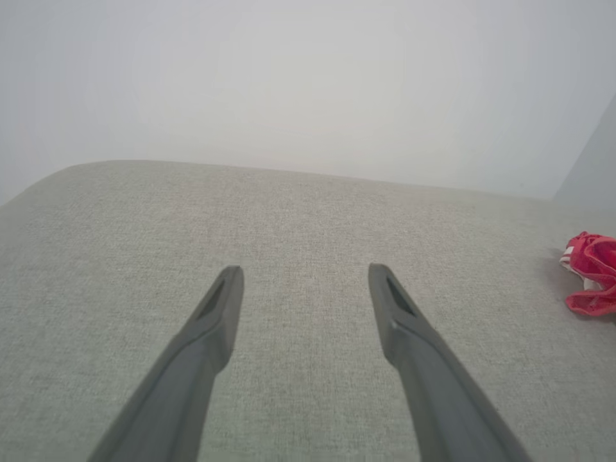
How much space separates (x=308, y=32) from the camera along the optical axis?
0.533 meters

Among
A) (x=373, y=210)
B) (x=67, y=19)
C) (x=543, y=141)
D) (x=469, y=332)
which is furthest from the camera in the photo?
(x=543, y=141)

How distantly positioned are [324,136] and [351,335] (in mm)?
491

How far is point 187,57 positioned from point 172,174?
0.864 ft

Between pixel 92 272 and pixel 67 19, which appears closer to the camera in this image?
pixel 92 272

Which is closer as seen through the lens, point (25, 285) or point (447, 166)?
point (25, 285)

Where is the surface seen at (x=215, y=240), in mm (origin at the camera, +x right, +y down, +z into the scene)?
(-88, 9, 302)

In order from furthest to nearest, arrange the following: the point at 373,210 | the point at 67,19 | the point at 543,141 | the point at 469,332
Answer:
the point at 543,141, the point at 67,19, the point at 373,210, the point at 469,332

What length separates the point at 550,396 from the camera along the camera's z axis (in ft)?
0.694

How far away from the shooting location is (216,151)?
0.649m

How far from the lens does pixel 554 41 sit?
1.817 ft

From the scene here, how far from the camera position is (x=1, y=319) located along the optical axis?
0.719ft

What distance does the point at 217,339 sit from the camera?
80 mm

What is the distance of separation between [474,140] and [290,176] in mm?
442

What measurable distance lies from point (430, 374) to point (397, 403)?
154 mm

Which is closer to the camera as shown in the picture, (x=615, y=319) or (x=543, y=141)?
(x=615, y=319)

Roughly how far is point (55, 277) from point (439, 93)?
25.77 inches

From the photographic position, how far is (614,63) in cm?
57.7

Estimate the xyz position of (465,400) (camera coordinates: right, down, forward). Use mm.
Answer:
(31, 33, 61)

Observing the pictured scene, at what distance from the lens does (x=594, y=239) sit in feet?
0.939

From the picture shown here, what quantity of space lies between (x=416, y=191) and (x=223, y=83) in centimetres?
40.2

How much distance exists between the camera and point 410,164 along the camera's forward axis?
0.684 m

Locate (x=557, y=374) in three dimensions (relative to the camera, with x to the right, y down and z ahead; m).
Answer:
(0.180, 0.104, 0.224)
